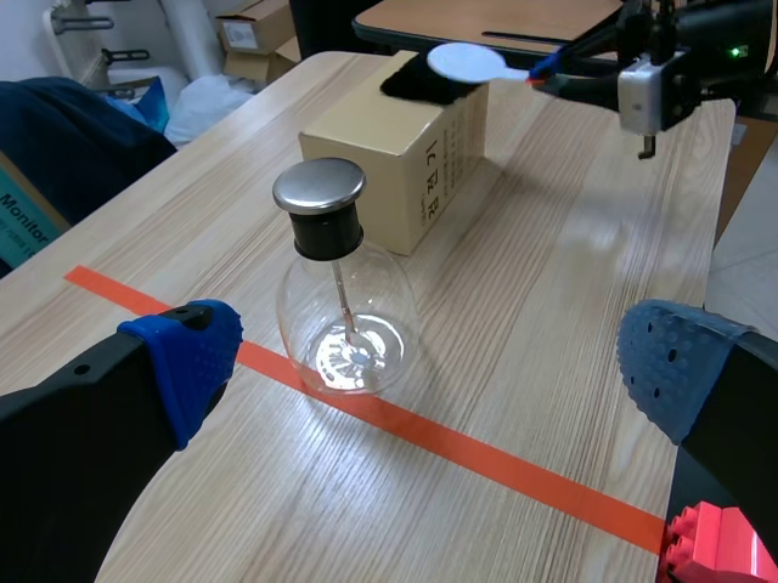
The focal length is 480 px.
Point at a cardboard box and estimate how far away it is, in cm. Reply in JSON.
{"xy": [400, 122], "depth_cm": 38.0}
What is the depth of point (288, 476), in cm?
30.5
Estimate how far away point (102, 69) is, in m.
2.053
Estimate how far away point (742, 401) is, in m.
0.078
